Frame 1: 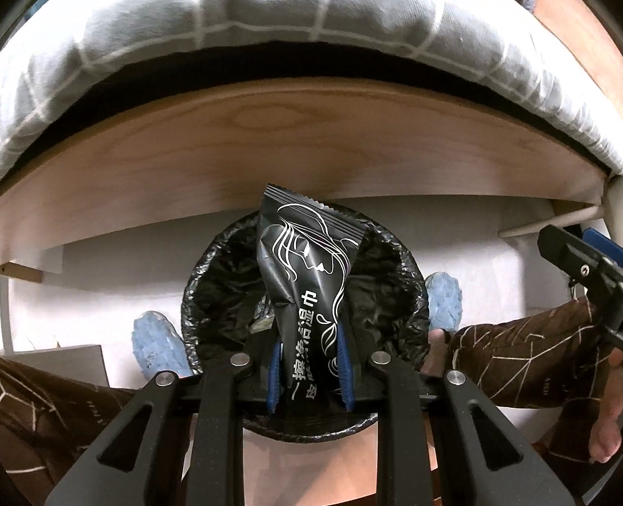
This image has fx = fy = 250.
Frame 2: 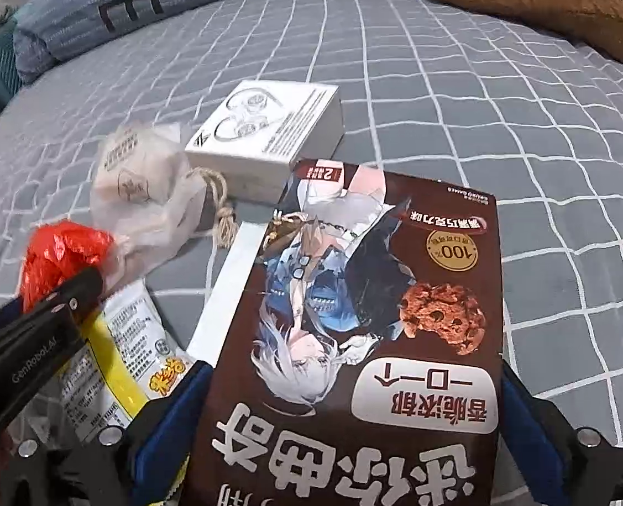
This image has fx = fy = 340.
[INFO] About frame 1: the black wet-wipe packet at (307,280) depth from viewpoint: 4.1 inches
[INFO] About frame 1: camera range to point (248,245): 11.5 inches
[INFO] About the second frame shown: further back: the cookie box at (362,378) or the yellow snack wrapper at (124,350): the yellow snack wrapper
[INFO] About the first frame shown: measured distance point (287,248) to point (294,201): 1.1 inches
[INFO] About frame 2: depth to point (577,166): 7.1 inches
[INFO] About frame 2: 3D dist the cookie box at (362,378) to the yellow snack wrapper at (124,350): 4.6 inches
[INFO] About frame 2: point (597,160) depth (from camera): 7.1 inches
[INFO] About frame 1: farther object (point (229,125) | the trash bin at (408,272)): the trash bin at (408,272)
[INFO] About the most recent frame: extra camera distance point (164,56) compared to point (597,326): 11.4 inches
